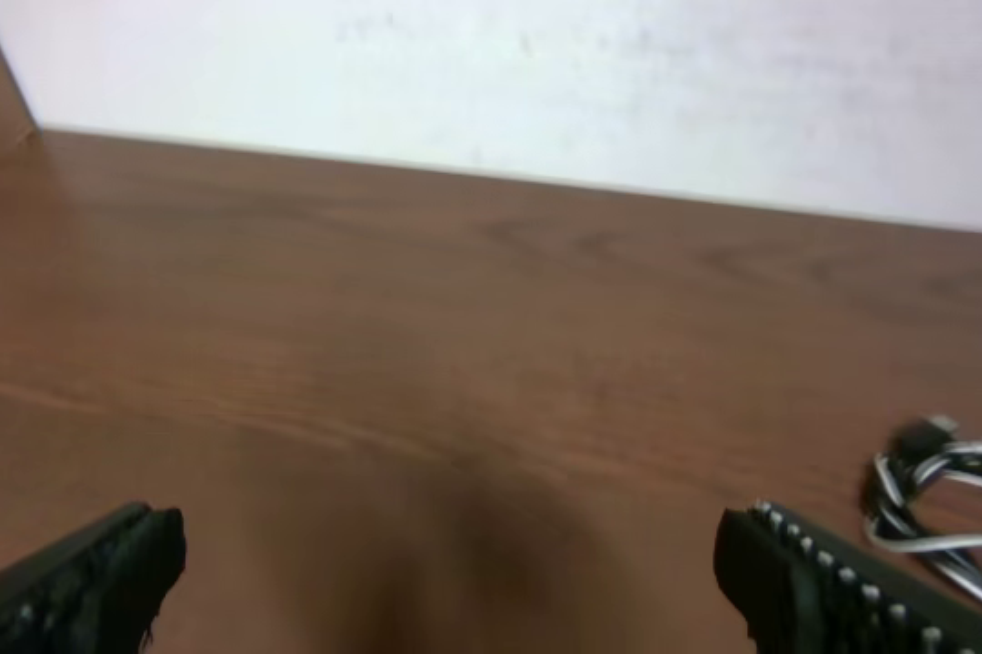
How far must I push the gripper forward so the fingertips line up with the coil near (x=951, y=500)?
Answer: around 0.208 meters
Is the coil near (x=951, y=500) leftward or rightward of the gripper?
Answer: right
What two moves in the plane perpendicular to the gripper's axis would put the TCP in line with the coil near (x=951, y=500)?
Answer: right 0.308 meters; down 0.183 meters
